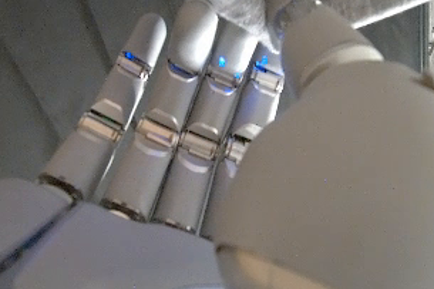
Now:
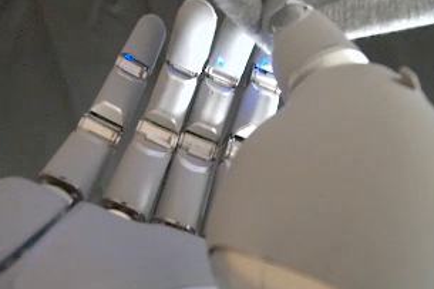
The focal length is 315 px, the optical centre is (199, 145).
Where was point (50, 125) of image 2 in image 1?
out of view
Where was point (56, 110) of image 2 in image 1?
out of view
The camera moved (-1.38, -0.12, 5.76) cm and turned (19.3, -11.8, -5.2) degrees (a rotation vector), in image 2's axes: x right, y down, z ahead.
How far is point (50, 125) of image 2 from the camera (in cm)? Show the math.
Match in image 1: out of view, so can't triangulate
Depth ≈ 28.5 cm
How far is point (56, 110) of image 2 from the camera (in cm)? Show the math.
Match in image 1: out of view, so can't triangulate
Depth ≈ 28.9 cm
